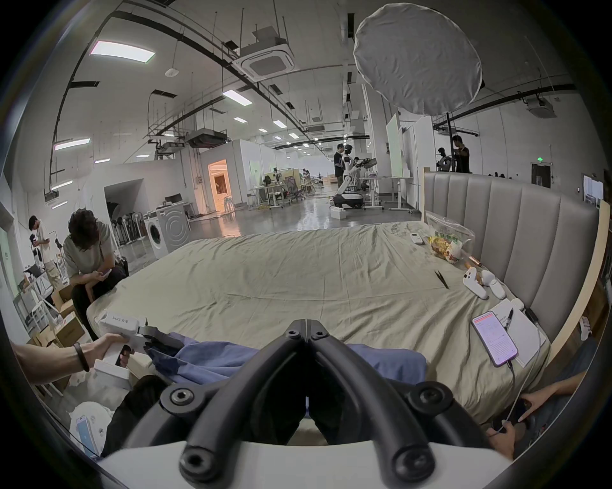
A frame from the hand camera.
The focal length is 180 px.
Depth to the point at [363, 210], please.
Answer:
3929 mm
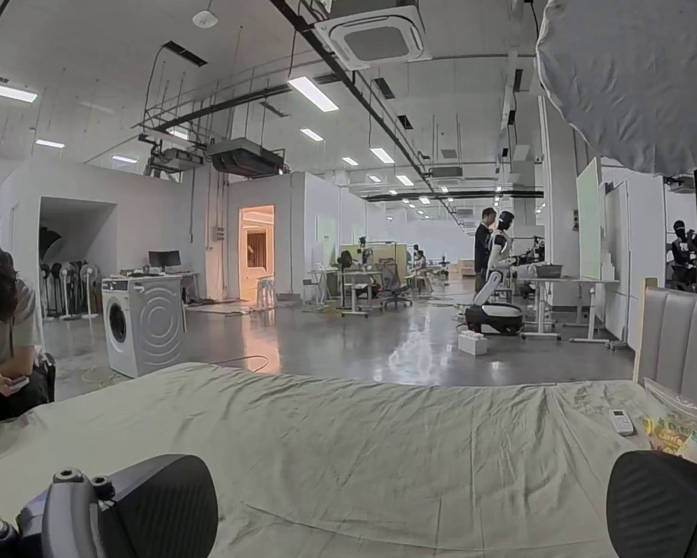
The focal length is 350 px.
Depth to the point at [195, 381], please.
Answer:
1287 mm
